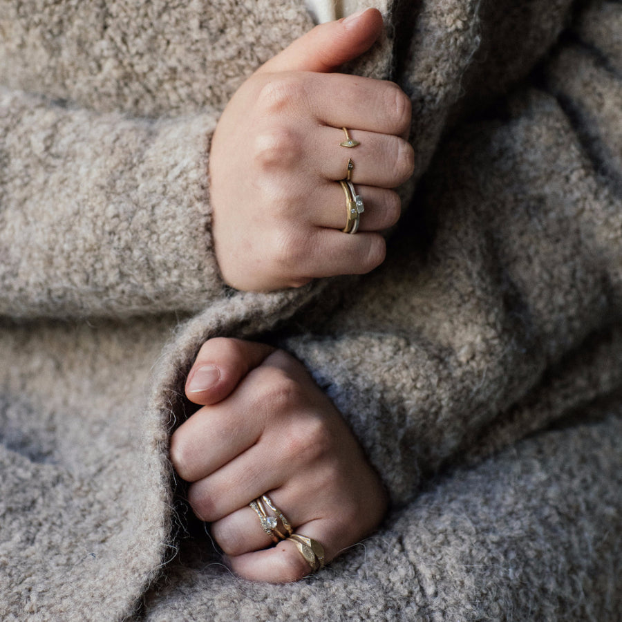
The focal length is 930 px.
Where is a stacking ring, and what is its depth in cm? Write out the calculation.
Position in the image: (352, 207)
Endpoints: (350, 181), (354, 233)
Apparent size = √((354 - 350)² + (233 - 181)²) = 52 px
True size ≈ 1.8 cm
Depth = focal length × true size / apparent size = 930 × 1.8 / 52 = 32.2 cm
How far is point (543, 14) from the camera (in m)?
0.379
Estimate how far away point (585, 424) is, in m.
0.419
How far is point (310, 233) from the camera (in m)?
0.322
